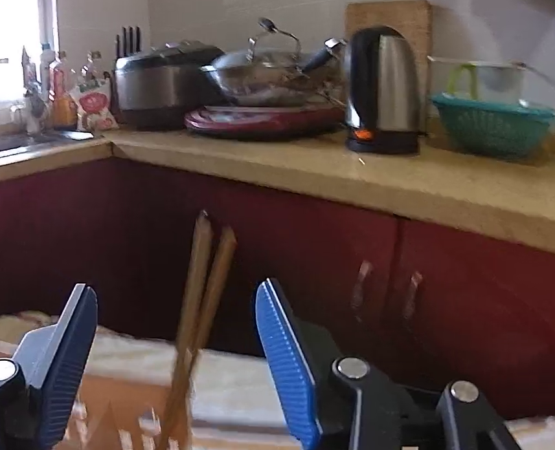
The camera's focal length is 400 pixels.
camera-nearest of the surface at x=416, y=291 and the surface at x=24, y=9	The surface at x=416, y=291.
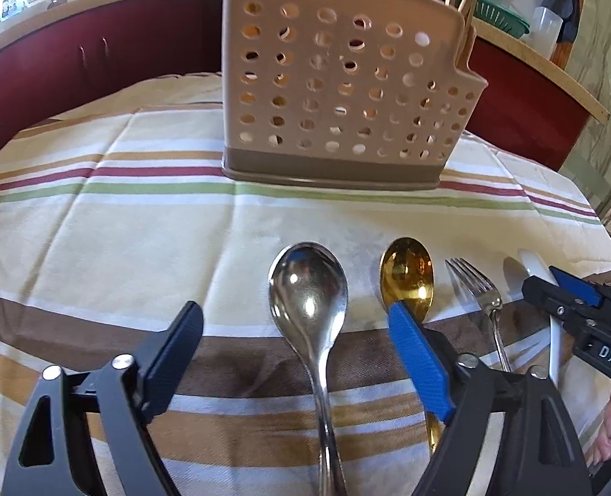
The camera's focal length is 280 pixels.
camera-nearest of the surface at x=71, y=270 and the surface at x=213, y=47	The surface at x=71, y=270.
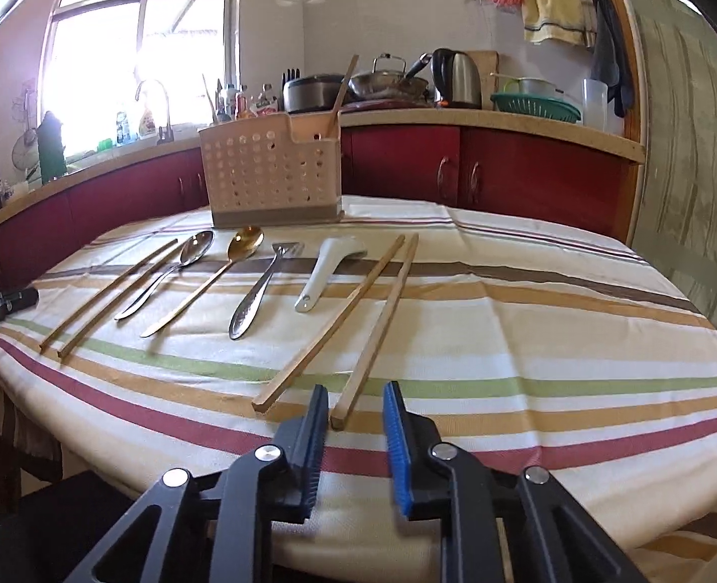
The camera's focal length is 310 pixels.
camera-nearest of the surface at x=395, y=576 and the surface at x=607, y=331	The surface at x=395, y=576.
